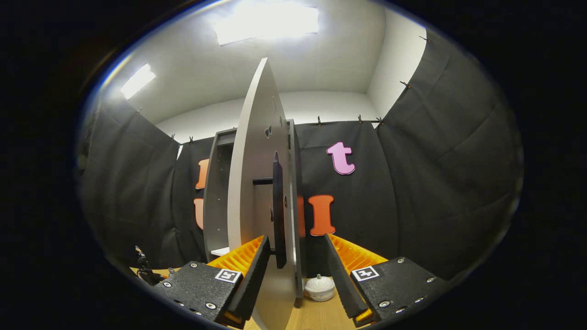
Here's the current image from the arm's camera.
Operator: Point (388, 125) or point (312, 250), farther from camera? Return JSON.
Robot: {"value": "point (388, 125)"}
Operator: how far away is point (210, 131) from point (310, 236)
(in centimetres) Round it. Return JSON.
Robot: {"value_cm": 162}
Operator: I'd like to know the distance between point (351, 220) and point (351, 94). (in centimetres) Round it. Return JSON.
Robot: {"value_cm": 187}
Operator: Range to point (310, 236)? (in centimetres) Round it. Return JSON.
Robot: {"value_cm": 70}
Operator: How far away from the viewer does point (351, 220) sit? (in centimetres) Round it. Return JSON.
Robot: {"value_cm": 72}
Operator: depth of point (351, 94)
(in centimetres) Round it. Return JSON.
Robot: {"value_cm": 172}
